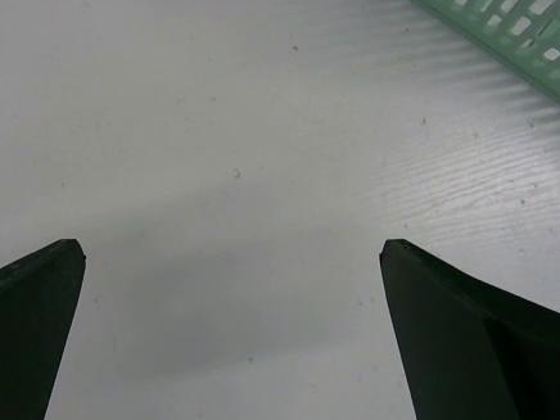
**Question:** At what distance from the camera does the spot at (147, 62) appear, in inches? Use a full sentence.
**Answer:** The spot at (147, 62) sits 14.3 inches from the camera.

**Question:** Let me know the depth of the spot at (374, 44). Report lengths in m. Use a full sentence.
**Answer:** Seen from the camera, the spot at (374, 44) lies at a depth of 0.341 metres.

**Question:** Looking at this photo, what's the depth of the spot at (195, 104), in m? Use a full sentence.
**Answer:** Looking through the camera, the spot at (195, 104) is about 0.358 metres away.

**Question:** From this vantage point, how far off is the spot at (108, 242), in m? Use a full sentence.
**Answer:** The spot at (108, 242) lies at roughly 0.367 metres from the camera.

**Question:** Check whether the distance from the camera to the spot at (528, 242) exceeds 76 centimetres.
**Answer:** no

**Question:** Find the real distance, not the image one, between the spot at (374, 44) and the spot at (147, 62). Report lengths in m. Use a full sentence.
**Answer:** The spot at (374, 44) and the spot at (147, 62) are 0.163 metres apart.

